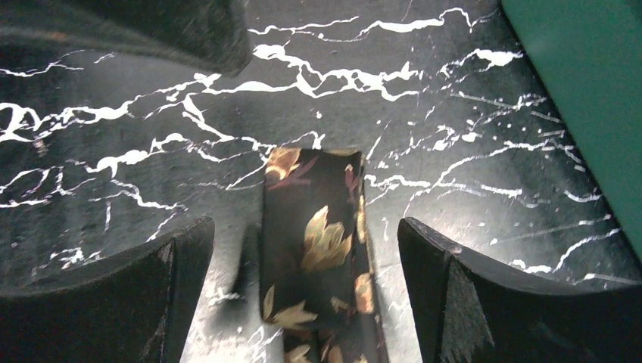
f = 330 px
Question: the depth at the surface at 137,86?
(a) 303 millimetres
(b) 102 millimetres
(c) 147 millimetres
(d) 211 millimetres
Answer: d

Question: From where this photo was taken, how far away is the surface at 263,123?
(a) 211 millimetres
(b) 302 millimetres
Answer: a

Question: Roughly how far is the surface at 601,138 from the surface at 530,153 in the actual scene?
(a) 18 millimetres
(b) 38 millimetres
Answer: b

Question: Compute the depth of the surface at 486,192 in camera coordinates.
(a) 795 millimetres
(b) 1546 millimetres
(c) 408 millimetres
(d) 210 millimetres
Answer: d

